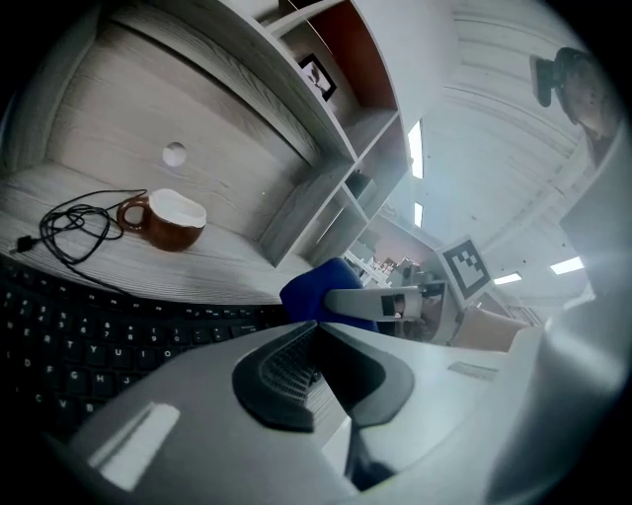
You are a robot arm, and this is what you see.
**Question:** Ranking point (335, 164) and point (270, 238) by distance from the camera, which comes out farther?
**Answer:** point (270, 238)

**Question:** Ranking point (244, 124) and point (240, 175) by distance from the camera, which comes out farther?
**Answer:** point (240, 175)

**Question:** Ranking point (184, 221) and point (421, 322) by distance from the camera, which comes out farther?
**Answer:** point (184, 221)

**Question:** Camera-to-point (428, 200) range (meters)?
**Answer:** 2.982

